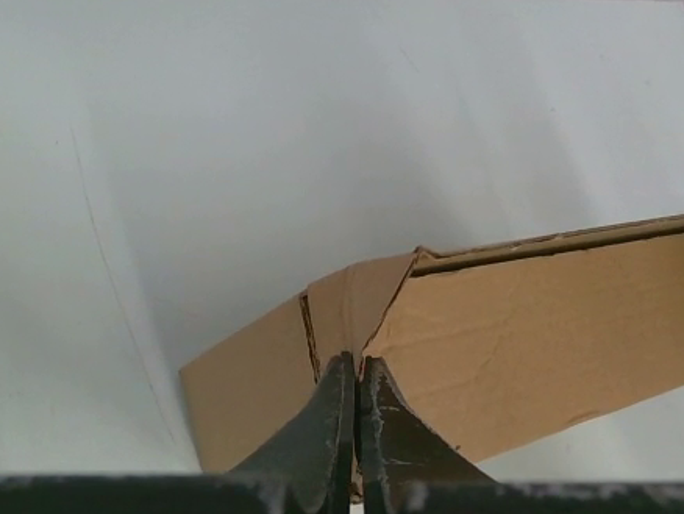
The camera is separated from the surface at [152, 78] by 0.39m.
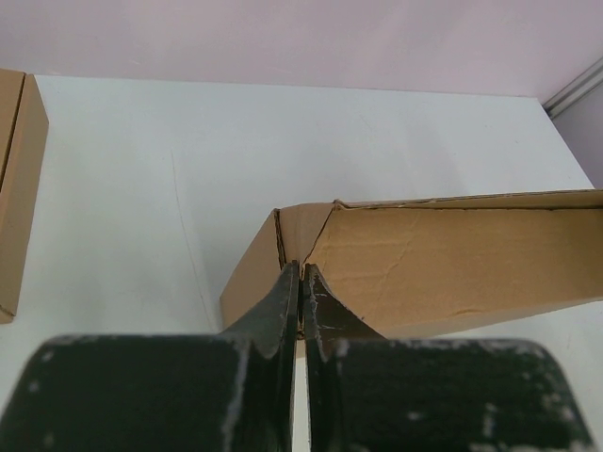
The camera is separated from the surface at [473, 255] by 0.20m.
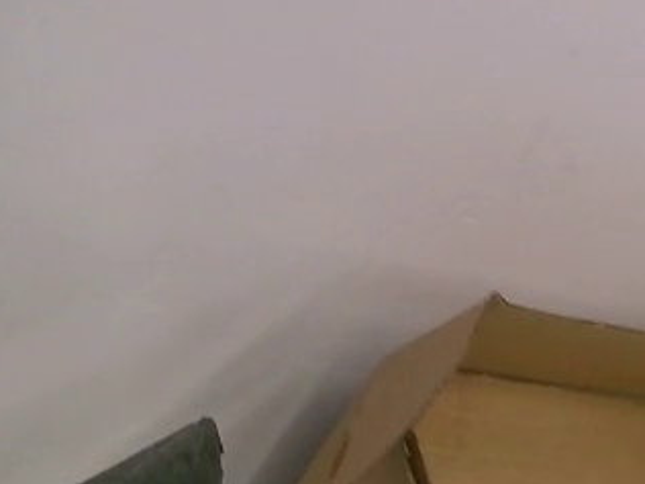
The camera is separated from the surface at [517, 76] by 0.22m.
